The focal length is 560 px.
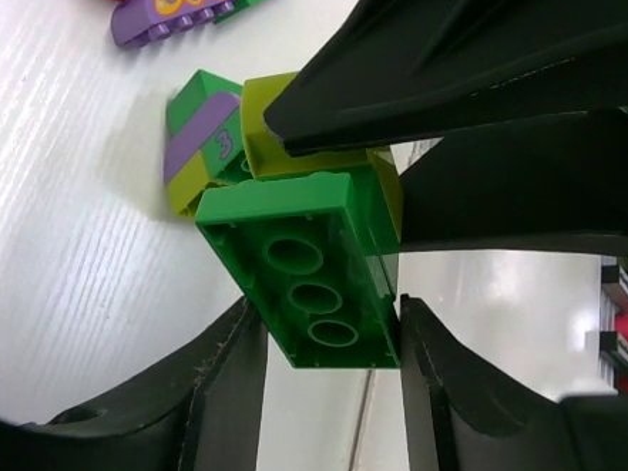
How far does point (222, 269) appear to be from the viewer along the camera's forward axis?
311 millimetres

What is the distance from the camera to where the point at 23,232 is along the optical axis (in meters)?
0.239

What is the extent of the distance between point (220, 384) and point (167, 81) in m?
0.237

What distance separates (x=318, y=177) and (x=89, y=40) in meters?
0.205

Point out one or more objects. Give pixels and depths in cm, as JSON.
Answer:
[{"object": "dark green brick", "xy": [319, 269], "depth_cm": 12.8}]

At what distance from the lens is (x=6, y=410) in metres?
0.227

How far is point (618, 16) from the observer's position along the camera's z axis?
0.093 m

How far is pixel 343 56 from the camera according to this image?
123 millimetres

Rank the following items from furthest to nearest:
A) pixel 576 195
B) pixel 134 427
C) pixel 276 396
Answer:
1. pixel 276 396
2. pixel 576 195
3. pixel 134 427

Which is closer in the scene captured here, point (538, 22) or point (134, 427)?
point (134, 427)

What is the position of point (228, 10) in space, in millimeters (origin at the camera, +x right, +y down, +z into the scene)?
(-45, -120, 301)

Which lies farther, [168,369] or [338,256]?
[338,256]

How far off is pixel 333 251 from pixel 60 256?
0.169m

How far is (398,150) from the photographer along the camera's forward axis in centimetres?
45.3

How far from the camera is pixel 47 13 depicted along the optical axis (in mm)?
256

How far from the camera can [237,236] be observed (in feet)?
0.399

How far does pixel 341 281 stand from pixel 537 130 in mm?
72

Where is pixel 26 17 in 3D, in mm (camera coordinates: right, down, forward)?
(-123, -94, 249)
